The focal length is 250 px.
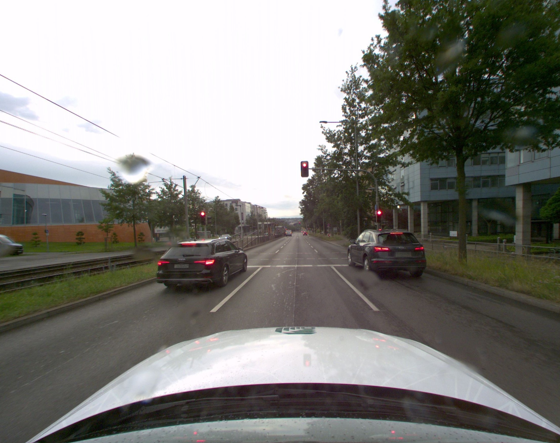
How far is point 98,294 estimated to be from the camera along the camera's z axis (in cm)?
612

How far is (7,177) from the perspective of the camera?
2134 inches

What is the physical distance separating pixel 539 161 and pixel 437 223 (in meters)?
27.9

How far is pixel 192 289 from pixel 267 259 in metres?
8.16

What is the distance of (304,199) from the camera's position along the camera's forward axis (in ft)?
192

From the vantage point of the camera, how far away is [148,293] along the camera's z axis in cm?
658

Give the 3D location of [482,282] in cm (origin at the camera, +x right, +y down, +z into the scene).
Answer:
(537, 160, 615)

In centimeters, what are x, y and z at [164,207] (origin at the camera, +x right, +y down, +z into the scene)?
(-2249, -253, 4952)

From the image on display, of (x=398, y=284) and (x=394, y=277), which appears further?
(x=394, y=277)

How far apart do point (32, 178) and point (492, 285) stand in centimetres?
8251

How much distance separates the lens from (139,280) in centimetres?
794

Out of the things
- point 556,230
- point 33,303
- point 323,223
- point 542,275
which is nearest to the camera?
point 33,303

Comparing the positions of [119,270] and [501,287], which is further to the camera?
[119,270]

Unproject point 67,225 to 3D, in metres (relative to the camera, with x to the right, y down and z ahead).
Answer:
(-37.98, 0.82, 46.23)

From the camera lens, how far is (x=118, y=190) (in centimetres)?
3701

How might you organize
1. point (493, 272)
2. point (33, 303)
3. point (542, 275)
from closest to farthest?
point (33, 303) < point (542, 275) < point (493, 272)

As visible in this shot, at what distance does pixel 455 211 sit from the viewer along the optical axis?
126 ft

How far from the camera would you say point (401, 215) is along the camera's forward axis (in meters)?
59.7

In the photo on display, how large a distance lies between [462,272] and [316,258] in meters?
8.43

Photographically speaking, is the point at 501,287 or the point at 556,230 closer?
the point at 501,287

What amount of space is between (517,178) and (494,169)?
806 inches

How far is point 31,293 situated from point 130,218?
127ft

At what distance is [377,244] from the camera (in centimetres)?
770
